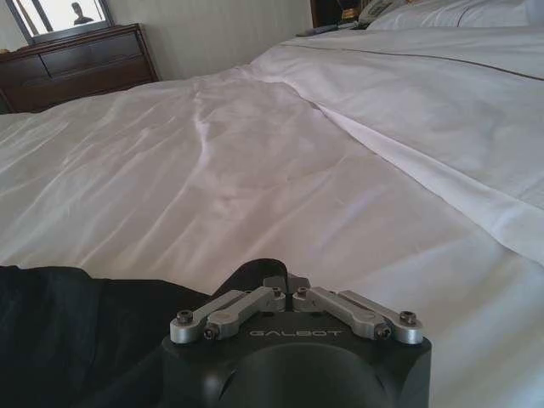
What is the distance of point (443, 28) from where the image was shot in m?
0.654

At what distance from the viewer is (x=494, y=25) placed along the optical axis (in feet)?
3.048

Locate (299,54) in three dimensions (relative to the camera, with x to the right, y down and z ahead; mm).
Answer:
(84, -405, 879)

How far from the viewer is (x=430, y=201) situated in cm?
31.6

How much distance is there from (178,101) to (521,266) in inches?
37.21

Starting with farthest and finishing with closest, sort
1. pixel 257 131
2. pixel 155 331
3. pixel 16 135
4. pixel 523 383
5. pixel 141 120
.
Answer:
pixel 16 135 > pixel 141 120 > pixel 257 131 > pixel 155 331 > pixel 523 383

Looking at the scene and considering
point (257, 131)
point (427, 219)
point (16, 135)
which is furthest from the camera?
point (16, 135)

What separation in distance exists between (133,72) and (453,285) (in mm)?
2869

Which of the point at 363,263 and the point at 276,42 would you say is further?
the point at 276,42

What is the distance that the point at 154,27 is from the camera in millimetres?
2896

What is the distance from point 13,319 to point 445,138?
0.452 meters

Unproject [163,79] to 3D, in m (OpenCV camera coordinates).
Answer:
(-0.972, -1.188, 3.080)

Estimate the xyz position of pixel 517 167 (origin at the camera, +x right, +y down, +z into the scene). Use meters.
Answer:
(0.207, -0.033, 0.273)

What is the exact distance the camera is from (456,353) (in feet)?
0.631

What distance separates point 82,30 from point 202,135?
9.463 feet

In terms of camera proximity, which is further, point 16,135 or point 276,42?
point 276,42

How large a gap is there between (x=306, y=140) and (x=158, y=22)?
9.864 feet

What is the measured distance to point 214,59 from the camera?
3.133 metres

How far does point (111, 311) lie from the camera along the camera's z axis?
25.9 centimetres

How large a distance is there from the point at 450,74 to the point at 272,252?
0.371 metres

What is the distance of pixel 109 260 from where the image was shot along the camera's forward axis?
353 millimetres

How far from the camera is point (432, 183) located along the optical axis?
0.326 meters

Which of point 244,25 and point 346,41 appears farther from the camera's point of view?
point 244,25
